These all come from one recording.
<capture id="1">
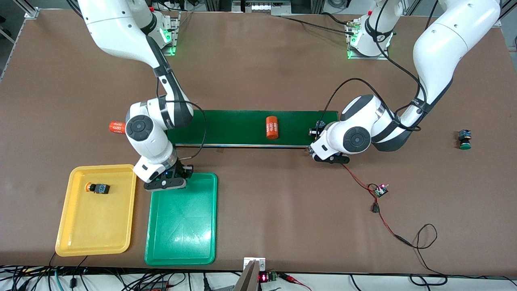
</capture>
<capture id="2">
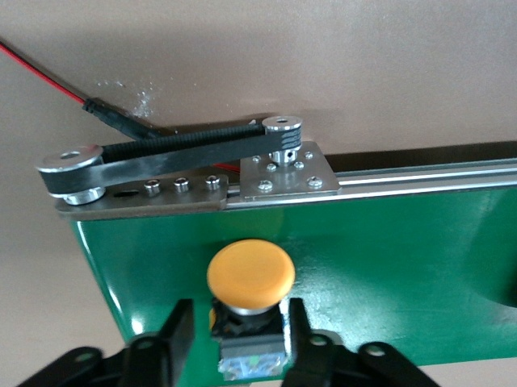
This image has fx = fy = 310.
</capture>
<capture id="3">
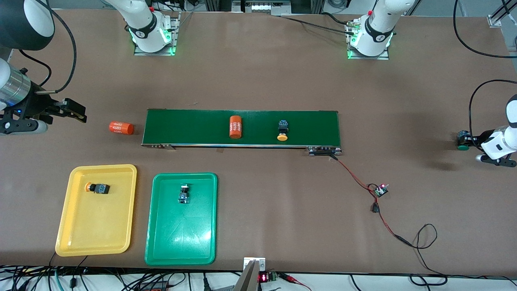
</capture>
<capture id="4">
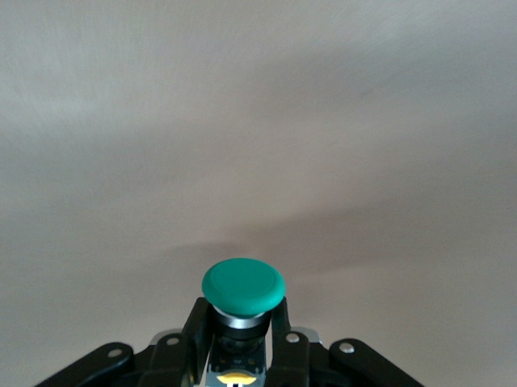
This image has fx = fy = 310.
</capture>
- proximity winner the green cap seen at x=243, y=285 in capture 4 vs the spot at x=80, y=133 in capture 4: the green cap seen at x=243, y=285 in capture 4
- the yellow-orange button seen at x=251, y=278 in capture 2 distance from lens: 14.3 centimetres
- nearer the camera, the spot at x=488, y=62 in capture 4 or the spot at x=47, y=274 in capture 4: the spot at x=488, y=62 in capture 4
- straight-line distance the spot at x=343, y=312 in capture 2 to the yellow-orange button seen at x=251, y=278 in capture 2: 7.9 centimetres
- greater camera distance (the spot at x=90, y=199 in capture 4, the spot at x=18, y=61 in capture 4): the spot at x=90, y=199 in capture 4
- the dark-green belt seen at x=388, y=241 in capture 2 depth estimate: 16.4 centimetres
